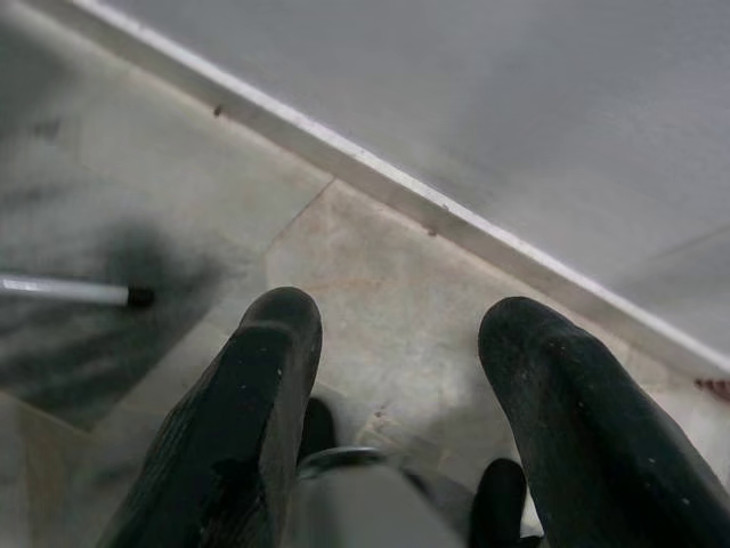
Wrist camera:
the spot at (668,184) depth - 16.8 in
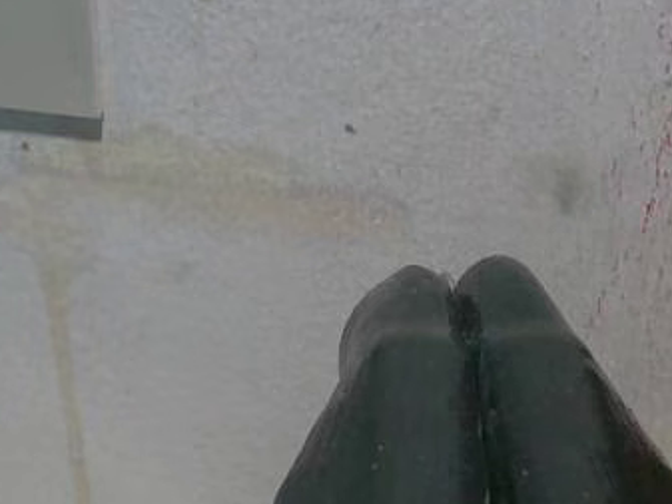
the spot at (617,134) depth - 10.4 in
